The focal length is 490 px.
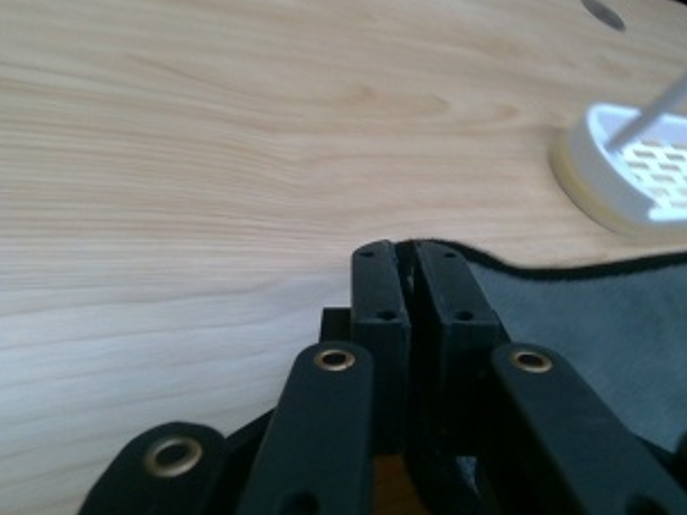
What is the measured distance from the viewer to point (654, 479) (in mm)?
47

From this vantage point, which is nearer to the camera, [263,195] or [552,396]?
[552,396]

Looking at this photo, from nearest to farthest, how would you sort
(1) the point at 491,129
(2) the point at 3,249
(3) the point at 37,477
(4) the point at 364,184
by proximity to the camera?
(3) the point at 37,477 → (2) the point at 3,249 → (4) the point at 364,184 → (1) the point at 491,129

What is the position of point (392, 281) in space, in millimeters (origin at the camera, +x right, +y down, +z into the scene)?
(9, 4, 91)

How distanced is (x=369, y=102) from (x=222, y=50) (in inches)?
2.56

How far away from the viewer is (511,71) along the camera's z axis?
0.290m

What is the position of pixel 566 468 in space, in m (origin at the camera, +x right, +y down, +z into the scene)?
(0.023, 0.022, 0.050)

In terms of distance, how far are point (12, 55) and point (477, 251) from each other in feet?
0.568

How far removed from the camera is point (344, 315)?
91 millimetres

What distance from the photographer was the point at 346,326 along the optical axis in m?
0.087

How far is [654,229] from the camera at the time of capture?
9.33 inches

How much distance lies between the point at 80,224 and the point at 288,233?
0.060 meters

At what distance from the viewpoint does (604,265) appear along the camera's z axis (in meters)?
0.216

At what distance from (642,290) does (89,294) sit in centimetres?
21.9

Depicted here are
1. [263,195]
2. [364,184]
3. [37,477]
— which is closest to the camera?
[37,477]

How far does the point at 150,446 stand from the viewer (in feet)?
0.190

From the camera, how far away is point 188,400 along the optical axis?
4.78 inches

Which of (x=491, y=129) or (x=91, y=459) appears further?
(x=491, y=129)

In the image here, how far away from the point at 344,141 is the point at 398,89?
0.056 m

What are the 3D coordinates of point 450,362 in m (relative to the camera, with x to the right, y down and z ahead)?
(0.017, 0.016, 0.077)

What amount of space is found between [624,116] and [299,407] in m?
0.263

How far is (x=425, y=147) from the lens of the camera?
0.214 metres
